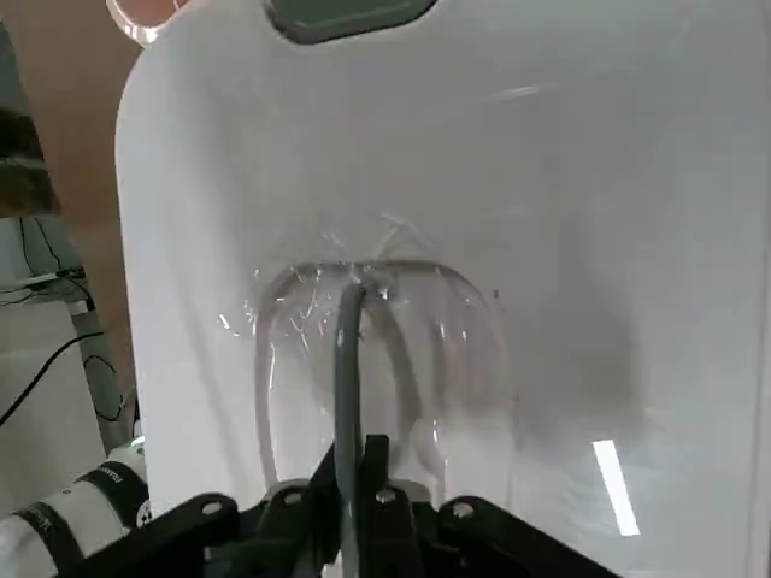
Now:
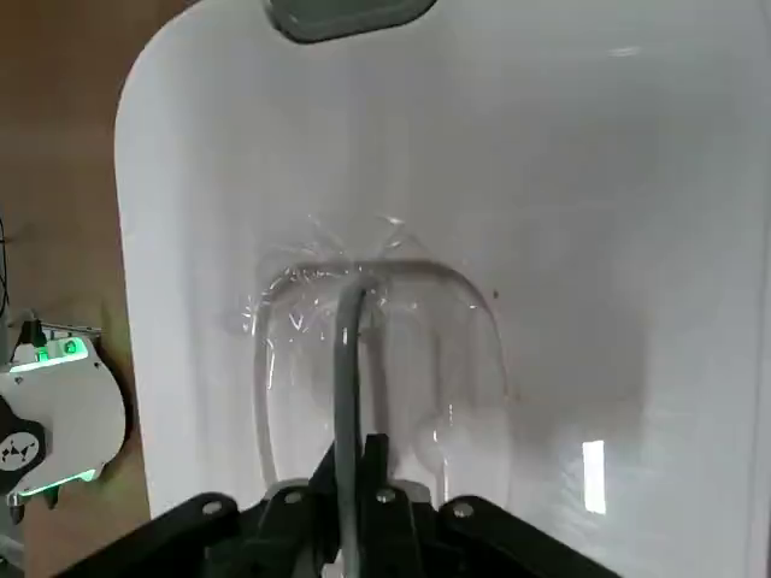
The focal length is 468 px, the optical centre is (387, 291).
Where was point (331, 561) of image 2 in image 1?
on the gripper
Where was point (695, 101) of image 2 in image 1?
out of view
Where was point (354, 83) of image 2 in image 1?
[345, 53]
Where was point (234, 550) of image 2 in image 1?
on the gripper
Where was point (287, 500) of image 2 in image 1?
on the gripper
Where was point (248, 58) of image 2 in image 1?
[241, 66]
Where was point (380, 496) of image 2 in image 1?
on the gripper
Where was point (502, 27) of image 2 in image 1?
out of view
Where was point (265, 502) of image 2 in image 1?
on the gripper
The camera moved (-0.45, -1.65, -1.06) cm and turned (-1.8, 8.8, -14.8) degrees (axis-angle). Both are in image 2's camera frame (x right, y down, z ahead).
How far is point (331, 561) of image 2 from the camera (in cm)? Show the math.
Match in image 1: it moves with the camera, so can't triangulate
Depth by eye ≈ 11.1 cm
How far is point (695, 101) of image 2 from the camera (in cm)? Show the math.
Match in image 1: out of view, so can't triangulate
Depth by eye ≈ 12.9 cm
